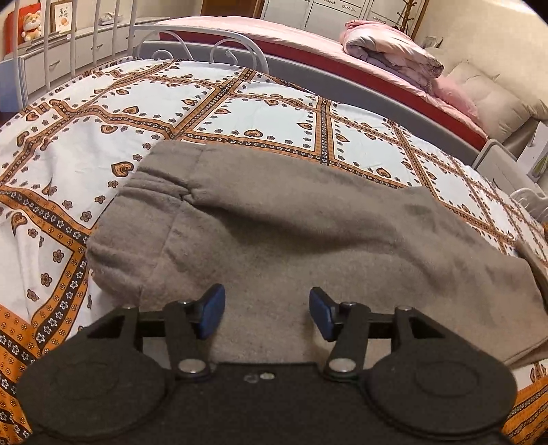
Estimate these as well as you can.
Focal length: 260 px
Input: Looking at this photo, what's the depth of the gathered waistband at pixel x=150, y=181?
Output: I'd estimate 175 millimeters.
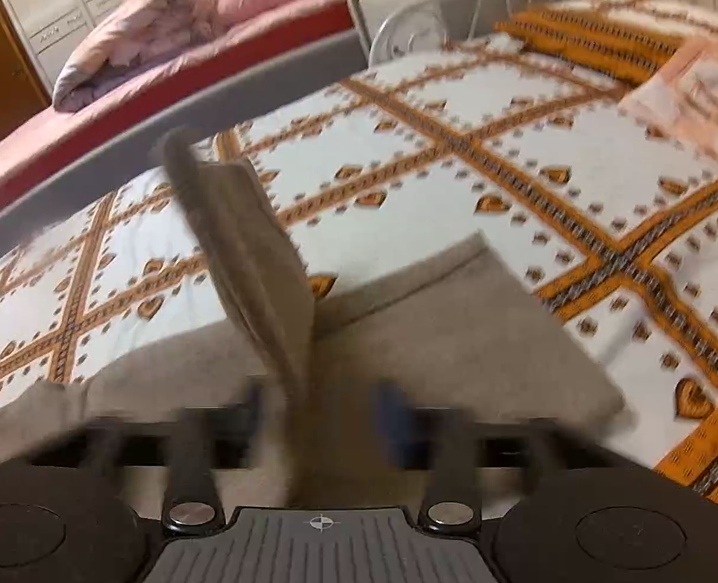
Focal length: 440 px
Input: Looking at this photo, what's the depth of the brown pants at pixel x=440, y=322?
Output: I'd estimate 248 millimeters.
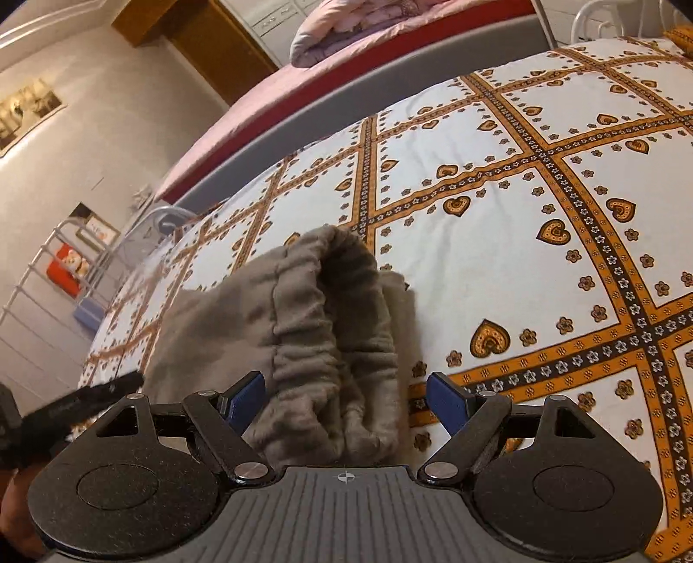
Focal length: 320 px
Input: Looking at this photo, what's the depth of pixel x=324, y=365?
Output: I'd estimate 155 millimeters.
